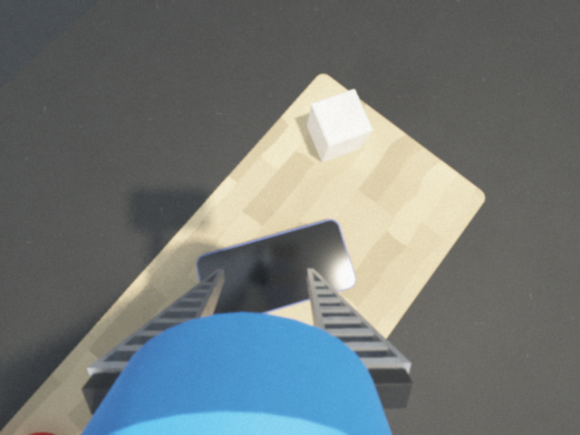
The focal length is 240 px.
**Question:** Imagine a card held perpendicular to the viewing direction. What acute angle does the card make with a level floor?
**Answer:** 8°

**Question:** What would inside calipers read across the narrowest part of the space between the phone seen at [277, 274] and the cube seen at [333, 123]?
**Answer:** 2.6 in

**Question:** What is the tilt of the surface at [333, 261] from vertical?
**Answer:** 90°

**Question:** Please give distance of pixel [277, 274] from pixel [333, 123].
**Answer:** 6.4 in

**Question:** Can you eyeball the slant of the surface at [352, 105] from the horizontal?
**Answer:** 0°

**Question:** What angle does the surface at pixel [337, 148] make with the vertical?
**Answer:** 0°

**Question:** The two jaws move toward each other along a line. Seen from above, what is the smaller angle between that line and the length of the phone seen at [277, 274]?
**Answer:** 16°

